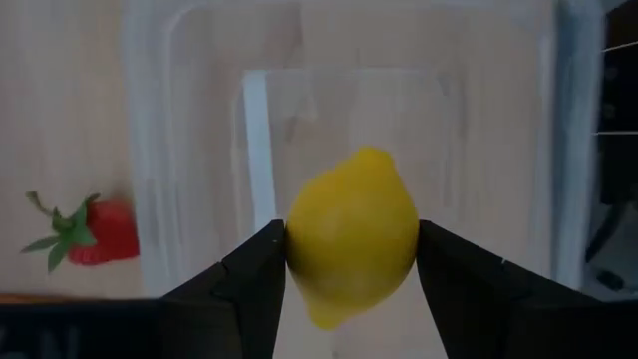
In a depth map from this camera where larger values mean farther, would the yellow lemon located at (351, 237) have a larger value than the strawberry located at (95, 231)?

no

Reading the picture like a line of English text, which of the strawberry located at (95, 231) or the yellow lemon located at (351, 237) would you reach first?

the strawberry

Pick the item nearer the photo's right edge: the strawberry located at (95, 231) or the yellow lemon located at (351, 237)?

the yellow lemon

